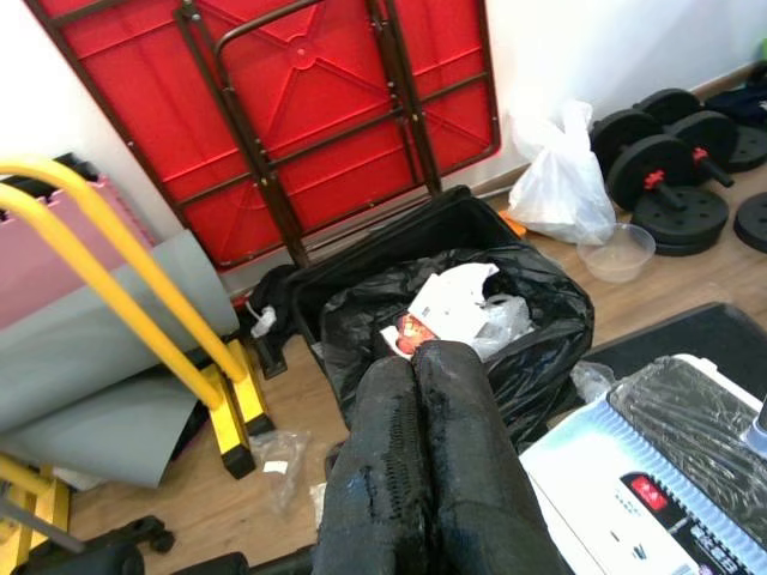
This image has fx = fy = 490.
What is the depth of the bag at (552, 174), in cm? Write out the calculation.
Real size: about 33.8 cm
Opposite edges: (540, 118), (568, 242)
Size in the image = sqrt((568 - 540)^2 + (242 - 118)^2) = 127 px
Depth = focal length * real size / size in the image = 490 * 33.8 / 127 = 130.4 cm
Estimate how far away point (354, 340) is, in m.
1.014
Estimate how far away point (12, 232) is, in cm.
107.6
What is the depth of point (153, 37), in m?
0.955
